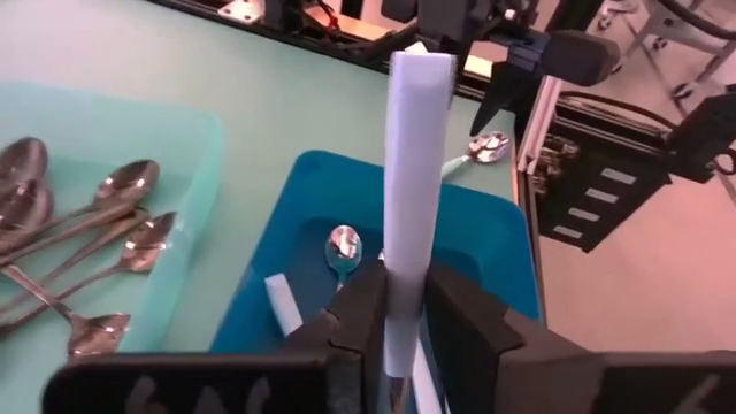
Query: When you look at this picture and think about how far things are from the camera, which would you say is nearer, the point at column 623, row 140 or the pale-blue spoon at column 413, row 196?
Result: pale-blue spoon at column 413, row 196
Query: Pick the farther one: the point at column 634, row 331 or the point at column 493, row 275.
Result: point at column 634, row 331
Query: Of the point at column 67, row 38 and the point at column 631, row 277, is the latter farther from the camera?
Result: Yep
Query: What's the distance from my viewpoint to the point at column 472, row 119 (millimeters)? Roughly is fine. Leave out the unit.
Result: 506
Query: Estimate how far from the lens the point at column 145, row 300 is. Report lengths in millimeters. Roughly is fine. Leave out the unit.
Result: 203
